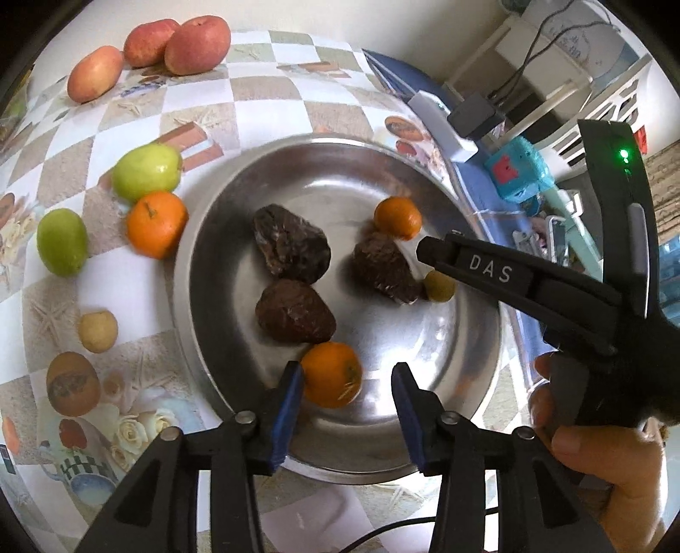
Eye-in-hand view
Euclidean the orange at <331, 374>–the steel bowl at <221, 238>: 97 mm.
Euclidean point <452, 446>–the small yellow-brown fruit at <440, 286>: 141 mm.
Euclidean point <326, 92>–point <565, 243>: 372 mm.
Euclidean point <285, 240>–point <214, 281>: 46 mm.
Euclidean point <287, 440>–point <371, 275>: 116 mm.
